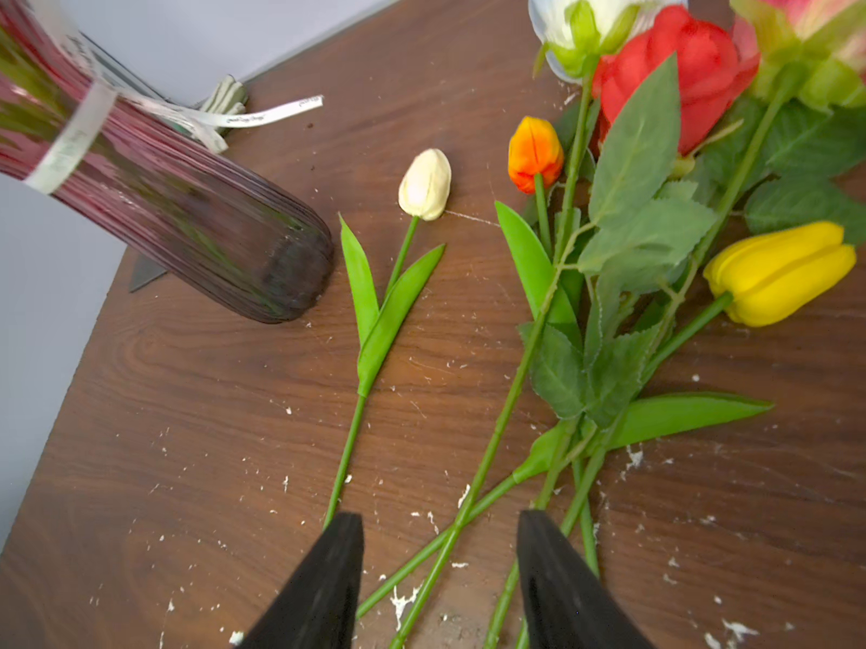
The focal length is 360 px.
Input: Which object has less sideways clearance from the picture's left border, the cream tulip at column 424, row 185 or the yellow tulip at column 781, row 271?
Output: The cream tulip
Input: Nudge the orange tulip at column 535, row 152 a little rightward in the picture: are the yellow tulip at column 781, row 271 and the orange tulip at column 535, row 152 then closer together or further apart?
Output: Closer together
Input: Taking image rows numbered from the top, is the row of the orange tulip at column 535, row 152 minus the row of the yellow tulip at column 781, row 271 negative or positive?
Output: Negative
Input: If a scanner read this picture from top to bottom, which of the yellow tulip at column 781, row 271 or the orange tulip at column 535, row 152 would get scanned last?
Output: The yellow tulip
